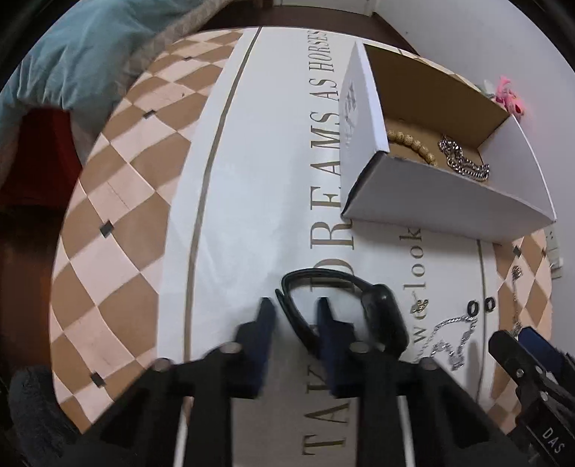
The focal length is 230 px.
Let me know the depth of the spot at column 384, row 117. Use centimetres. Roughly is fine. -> roughly 18cm
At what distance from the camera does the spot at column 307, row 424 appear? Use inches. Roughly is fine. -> roughly 4in
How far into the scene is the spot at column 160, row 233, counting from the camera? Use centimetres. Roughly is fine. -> roughly 14cm
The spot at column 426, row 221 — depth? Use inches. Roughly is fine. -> roughly 5in
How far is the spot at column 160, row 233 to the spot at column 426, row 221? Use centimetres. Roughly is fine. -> roughly 18cm
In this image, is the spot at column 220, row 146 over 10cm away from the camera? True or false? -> true
